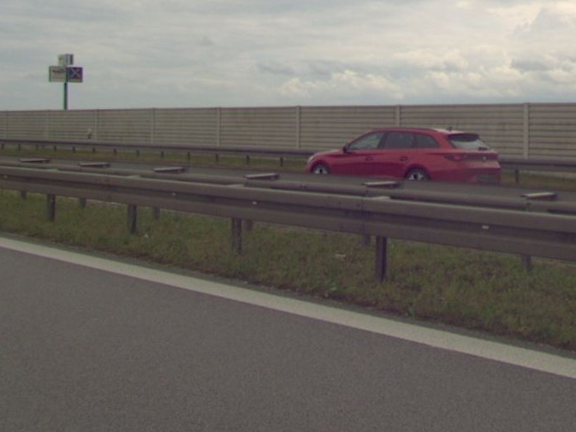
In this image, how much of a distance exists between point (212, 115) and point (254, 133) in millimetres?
2853

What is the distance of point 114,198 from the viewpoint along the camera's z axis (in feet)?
32.6

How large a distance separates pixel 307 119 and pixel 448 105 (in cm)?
618

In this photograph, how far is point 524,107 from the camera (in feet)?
76.3

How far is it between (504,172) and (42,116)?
36.1 metres

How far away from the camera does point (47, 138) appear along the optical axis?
152ft

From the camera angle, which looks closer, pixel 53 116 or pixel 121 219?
pixel 121 219

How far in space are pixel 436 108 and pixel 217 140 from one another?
11.7 m

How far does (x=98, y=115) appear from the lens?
42.2 m

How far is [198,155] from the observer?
33.1 m

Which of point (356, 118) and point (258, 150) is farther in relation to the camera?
point (258, 150)

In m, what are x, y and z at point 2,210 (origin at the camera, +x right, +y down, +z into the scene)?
(-4.29, -0.15, 13.76)

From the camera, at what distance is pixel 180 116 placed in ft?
121

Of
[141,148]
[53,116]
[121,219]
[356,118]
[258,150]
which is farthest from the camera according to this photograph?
[53,116]

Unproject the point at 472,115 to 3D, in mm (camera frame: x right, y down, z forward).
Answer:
(5487, -2890, 24675)

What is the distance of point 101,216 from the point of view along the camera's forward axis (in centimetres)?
1256

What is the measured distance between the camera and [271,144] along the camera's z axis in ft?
106

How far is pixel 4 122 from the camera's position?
49977mm

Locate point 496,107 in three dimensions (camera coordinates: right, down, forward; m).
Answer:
(6.05, -3.03, 24.06)

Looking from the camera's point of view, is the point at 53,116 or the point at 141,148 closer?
the point at 141,148

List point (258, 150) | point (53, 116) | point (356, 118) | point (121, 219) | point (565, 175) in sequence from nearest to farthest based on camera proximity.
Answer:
1. point (121, 219)
2. point (565, 175)
3. point (356, 118)
4. point (258, 150)
5. point (53, 116)

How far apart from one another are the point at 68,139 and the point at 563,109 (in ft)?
95.3

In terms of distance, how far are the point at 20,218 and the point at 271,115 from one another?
20.4 metres
